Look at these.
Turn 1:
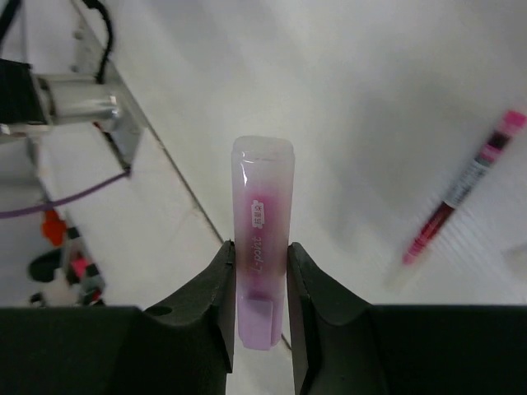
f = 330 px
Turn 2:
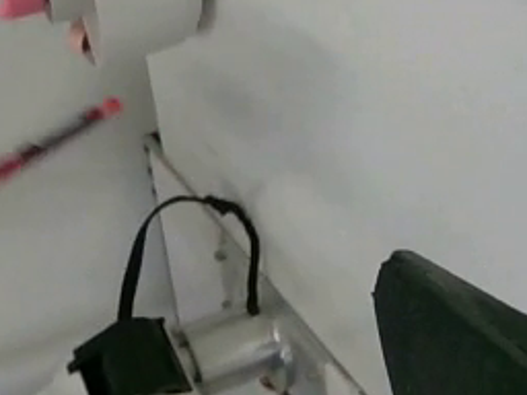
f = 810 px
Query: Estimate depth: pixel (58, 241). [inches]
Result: 39.5
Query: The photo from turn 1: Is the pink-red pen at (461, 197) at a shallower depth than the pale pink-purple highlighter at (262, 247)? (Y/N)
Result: N
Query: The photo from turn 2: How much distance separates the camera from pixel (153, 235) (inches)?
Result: 41.5
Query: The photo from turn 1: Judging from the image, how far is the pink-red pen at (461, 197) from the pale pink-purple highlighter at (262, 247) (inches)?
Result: 5.1
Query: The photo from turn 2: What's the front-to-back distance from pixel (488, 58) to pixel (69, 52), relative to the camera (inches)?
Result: 21.8
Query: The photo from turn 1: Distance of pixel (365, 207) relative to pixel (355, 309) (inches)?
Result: 6.9
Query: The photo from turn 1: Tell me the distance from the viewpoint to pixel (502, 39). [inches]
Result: 6.3
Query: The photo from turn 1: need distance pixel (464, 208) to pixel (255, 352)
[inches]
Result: 12.2
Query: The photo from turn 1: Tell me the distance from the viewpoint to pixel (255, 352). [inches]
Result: 15.8
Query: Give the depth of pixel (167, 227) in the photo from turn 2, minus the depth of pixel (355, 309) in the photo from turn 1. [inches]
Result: 35.1
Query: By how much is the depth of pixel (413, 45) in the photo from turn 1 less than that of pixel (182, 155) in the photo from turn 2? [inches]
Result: 25.5
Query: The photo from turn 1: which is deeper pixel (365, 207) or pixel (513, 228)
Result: pixel (365, 207)
